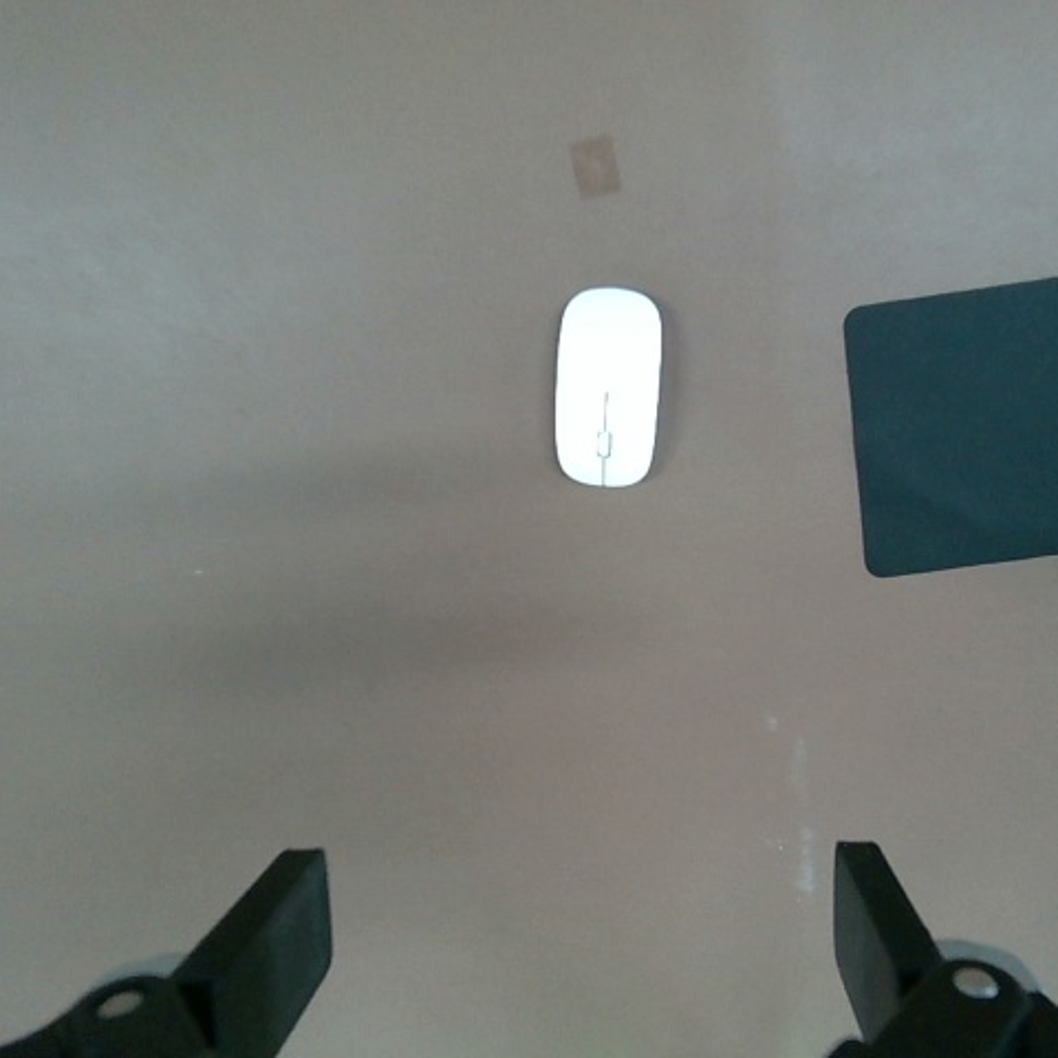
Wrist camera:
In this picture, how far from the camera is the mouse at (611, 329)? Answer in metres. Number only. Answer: 0.481
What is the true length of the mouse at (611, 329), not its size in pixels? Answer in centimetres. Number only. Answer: 11.2
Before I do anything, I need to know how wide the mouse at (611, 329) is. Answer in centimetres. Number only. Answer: 5.9
